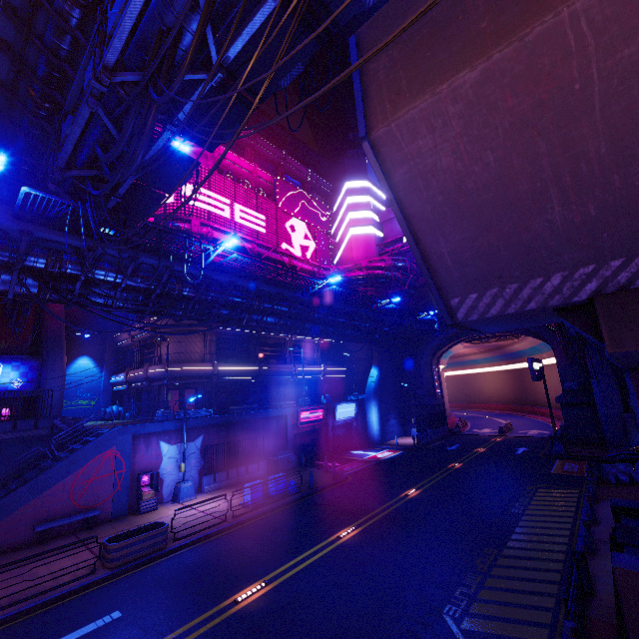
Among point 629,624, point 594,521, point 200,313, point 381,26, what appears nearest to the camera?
point 629,624

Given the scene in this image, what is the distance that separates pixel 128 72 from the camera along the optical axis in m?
7.92

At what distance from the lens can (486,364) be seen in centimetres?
6462

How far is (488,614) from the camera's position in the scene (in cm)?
855

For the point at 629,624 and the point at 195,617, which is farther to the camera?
the point at 195,617

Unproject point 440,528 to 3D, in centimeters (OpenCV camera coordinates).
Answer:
(522, 901, 1376)

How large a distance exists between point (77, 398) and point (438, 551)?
116 feet

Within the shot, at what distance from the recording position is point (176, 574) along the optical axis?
11500mm

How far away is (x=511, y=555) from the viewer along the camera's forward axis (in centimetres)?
1131

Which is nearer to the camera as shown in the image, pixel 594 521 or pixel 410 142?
pixel 410 142

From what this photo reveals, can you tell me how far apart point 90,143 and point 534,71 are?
12.5m

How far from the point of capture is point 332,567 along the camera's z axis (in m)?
11.3

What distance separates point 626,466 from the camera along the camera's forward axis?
17578 mm

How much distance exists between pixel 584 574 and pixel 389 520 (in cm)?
766

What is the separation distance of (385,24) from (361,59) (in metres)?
4.50

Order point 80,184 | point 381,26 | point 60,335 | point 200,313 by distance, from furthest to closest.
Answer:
point 60,335, point 200,313, point 80,184, point 381,26

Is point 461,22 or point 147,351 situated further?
point 147,351

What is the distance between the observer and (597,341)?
7.20 meters

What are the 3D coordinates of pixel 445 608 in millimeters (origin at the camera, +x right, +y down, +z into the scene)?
(3508, 8029, 8875)

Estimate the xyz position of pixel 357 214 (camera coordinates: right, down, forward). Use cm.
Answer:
(567, -1553, 4709)

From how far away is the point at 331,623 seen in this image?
859 cm

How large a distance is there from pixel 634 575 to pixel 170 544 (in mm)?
15074

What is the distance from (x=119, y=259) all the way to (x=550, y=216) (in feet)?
40.3
